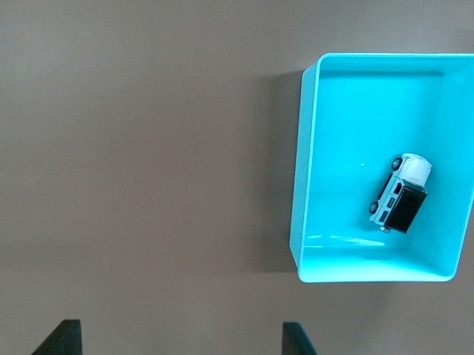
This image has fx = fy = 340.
Aligning with the bin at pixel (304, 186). Lateral correction? Vertical correction (cm)?
right 14.9; up 4.9
How far does the bin lie from the point of view of this shot (cm)?
48.1
